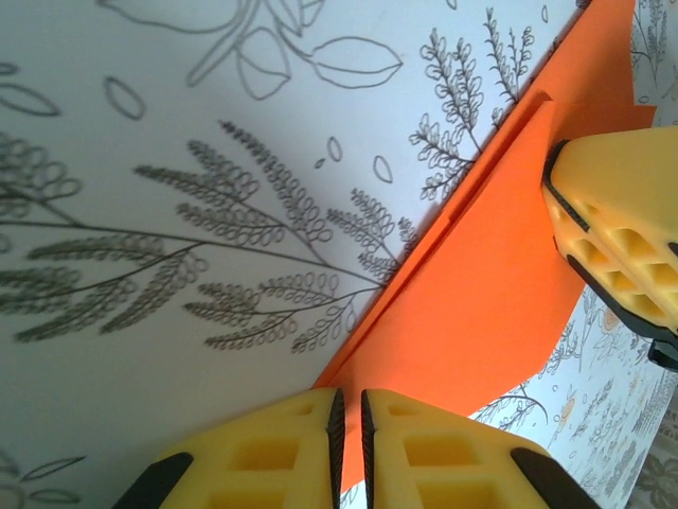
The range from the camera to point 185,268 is 6.3 cm.
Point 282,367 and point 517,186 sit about 8.0 cm from each other.
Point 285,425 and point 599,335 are 20.4 cm apart.
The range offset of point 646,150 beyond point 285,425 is 3.6 cm.
